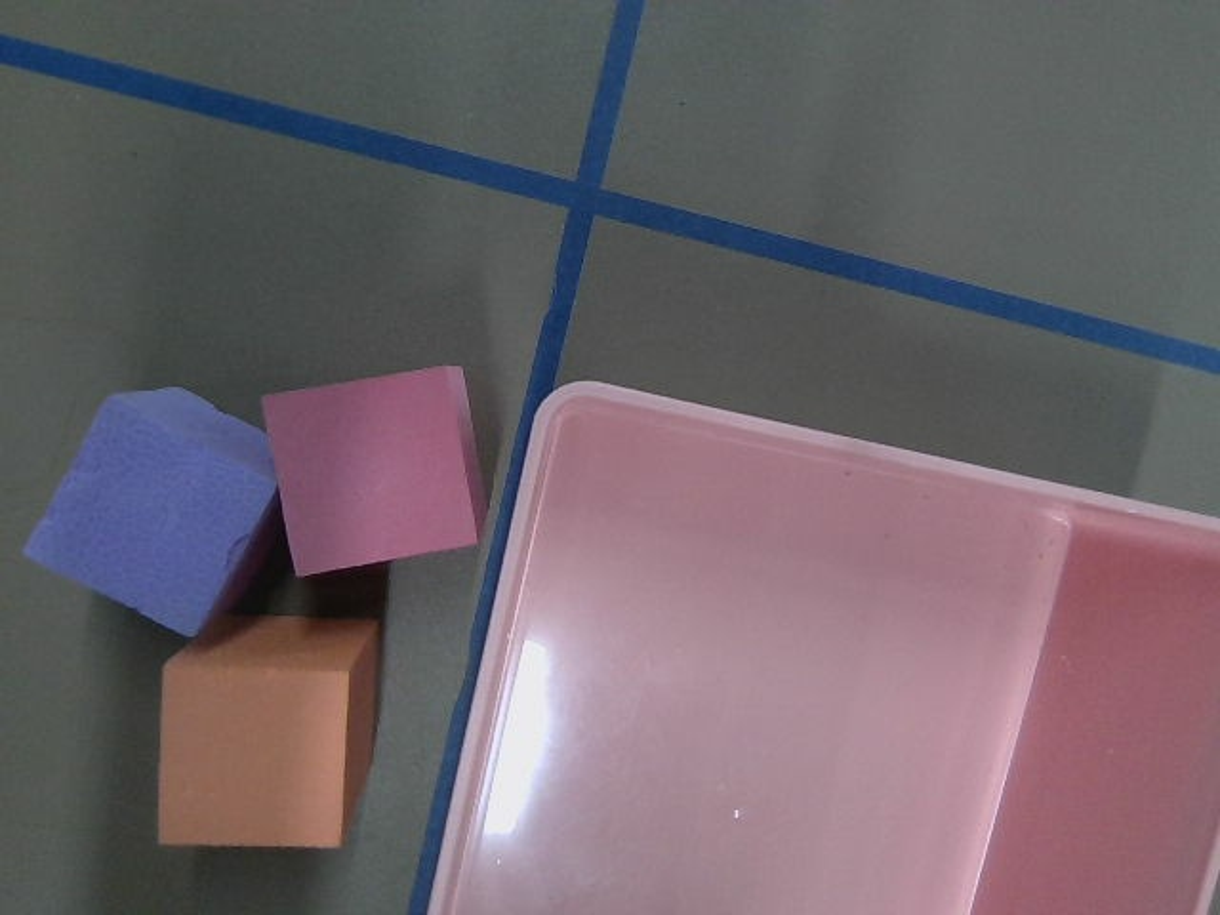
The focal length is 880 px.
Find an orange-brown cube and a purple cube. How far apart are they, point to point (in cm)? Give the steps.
Orange-brown cube: at (269, 700), depth ≈ 29.0 cm
Purple cube: at (159, 509), depth ≈ 27.9 cm
Difference across the image ≈ 7.1 cm
Depth difference = 29.0 − 27.9 = 1.1 cm
Distance = √(difference across the image² + depth difference²) = √(7.1² + 1.1²) = 7.2 cm
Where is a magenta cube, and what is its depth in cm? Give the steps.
Position in the image: (374, 452)
Opposite edges: (361, 380), (393, 558)
Size in the image = √((393 − 361)² + (558 − 380)²) = 181 px
True size ≈ 5.8 cm
Distance from the camera = focal length × true size / size in the image = 880 × 5.8 / 181 = 28.2 cm
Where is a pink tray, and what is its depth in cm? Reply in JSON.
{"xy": [803, 671], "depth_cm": 36.3}
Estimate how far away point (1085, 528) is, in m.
0.361
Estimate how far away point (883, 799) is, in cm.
37.1
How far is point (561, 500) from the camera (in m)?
0.347
